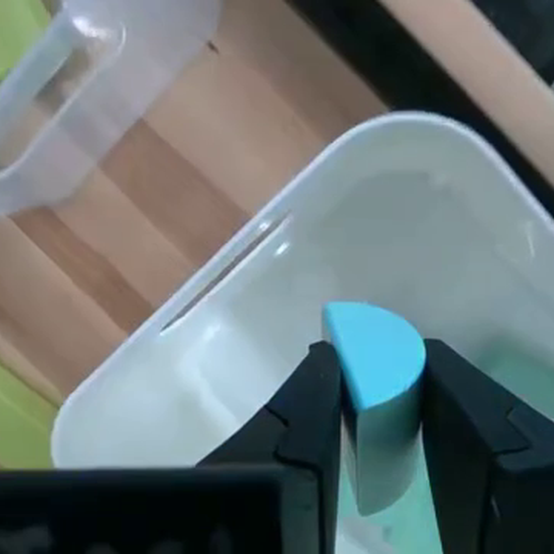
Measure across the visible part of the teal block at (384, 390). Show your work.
True size ≈ 3.9 cm
Edge pixels: (368, 304), (404, 497)
Size in pixels = sqrt((404 - 368)^2 + (497 - 304)^2) = 196 px
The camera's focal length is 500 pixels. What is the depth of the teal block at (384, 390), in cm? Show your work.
Distance = focal length * true size / size in pixels = 500 * 3.9 / 196 = 9.9 cm
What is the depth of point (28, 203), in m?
0.18
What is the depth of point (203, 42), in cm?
18.8
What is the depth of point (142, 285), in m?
0.21
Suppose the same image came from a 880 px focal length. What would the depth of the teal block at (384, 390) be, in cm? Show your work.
Distance = focal length * true size / size in pixels = 880 * 3.9 / 196 = 17.5 cm
